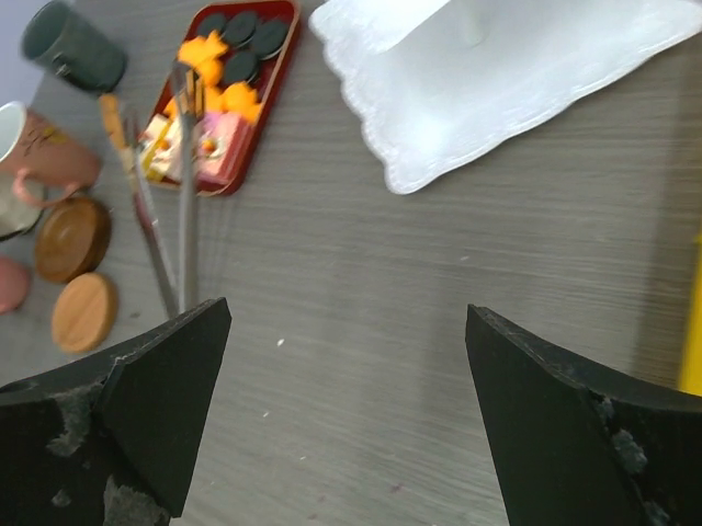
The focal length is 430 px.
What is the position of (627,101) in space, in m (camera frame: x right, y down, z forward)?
(0.201, -0.118, 0.310)

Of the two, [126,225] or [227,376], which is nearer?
[227,376]

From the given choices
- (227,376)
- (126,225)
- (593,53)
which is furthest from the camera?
(126,225)

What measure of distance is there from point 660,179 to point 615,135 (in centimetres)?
4.4

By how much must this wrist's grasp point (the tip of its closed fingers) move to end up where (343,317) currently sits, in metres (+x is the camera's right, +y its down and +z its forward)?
(-0.005, 0.027, 0.208)

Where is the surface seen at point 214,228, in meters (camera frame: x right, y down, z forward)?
(-0.143, -0.035, 0.443)

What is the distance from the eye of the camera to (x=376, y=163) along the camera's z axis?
1.260ft

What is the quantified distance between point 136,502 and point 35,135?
52.6 centimetres

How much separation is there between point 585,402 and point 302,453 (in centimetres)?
30.7

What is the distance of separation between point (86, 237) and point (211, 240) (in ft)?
0.568

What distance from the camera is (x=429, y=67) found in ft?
1.253

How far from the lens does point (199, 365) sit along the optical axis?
0.124 m

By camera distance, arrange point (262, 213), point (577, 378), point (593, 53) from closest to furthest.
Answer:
point (577, 378) → point (593, 53) → point (262, 213)

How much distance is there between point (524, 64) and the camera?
1.130ft

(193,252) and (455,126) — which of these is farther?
(193,252)

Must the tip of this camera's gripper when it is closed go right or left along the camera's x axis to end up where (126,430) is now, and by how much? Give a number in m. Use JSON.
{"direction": "left", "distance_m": 0.042}

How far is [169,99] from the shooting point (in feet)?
1.692

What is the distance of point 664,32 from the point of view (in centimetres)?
28.9

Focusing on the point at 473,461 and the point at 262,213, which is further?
the point at 262,213

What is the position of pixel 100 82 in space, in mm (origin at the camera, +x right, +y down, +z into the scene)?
(-334, -238, 562)

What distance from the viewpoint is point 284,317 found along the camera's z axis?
38.1 centimetres

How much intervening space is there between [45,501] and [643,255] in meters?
0.324

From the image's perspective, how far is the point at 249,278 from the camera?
1.339 ft

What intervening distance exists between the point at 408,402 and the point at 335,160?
0.225 metres

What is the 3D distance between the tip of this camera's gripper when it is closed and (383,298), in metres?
0.200

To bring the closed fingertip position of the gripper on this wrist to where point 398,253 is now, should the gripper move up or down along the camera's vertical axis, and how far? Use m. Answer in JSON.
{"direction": "up", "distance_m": 0.025}

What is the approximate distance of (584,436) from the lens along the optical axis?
0.074 meters
